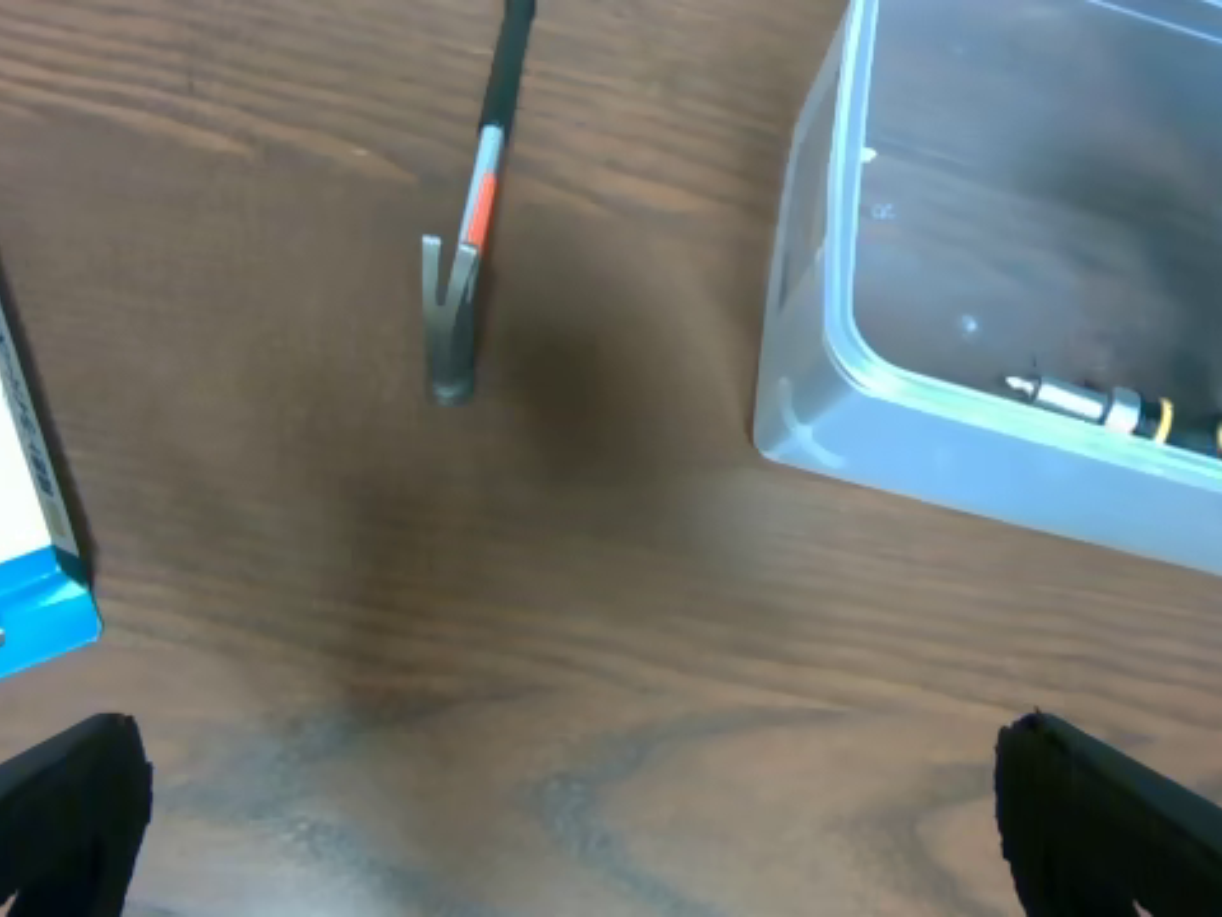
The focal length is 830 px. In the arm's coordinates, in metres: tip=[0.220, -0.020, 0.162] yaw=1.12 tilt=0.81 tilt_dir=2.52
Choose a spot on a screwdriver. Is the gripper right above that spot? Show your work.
Screwdriver: at (1093, 403)
Spot straight below the gripper: (494, 752)
Gap right in the image: about 0.227 m
Gap up in the image: about 0.133 m
Image right, in the arm's axes = (cos(yaw), sin(yaw)) = (cos(1.12), sin(1.12)) = (0.436, 0.900)
Image up, in the arm's axes = (-sin(yaw), cos(yaw)) = (-0.900, 0.436)
Move = gap right * image right + gap up * image up = 0.227 * (0.436, 0.900) + 0.133 * (-0.900, 0.436) = (-0.021, 0.262) m
Goal = tip + move = (0.220, -0.020) + (-0.021, 0.262) = (0.199, 0.242) m
Distance to move = sqrt((-0.021)^2 + 0.262^2) = 0.263 m
Lined up (within 0.02 m)? 0.263 >= 0.02, so no
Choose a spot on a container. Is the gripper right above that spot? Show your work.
Container: at (805, 383)
Spot straight below the gripper: (494, 752)
Gap right in the image: about 0.085 m
Gap up in the image: about 0.108 m
Image right, in the arm's axes = (cos(yaw), sin(yaw)) = (cos(1.12), sin(1.12)) = (0.436, 0.900)
Image up, in the arm's axes = (-sin(yaw), cos(yaw)) = (-0.900, 0.436)
Move = gap right * image right + gap up * image up = 0.085 * (0.436, 0.900) + 0.108 * (-0.900, 0.436) = (-0.060, 0.124) m
Goal = tip + move = (0.220, -0.020) + (-0.060, 0.124) = (0.160, 0.104) m
Distance to move = sqrt((-0.060)^2 + 0.124^2) = 0.138 m
Lined up (within 0.02 m)? 0.138 >= 0.02, so no
